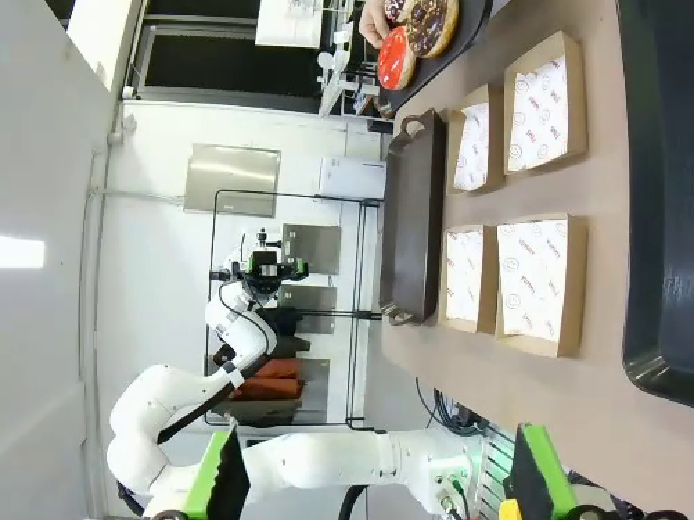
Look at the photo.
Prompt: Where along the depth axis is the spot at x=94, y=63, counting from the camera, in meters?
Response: ~3.726 meters

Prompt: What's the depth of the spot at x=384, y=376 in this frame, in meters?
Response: ~3.941 meters

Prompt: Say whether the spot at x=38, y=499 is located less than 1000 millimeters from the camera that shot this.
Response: no

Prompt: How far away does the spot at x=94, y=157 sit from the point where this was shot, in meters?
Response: ~3.721 meters

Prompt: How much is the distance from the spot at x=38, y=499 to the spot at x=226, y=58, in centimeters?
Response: ~400.8 centimeters

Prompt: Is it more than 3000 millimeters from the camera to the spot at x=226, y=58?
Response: yes

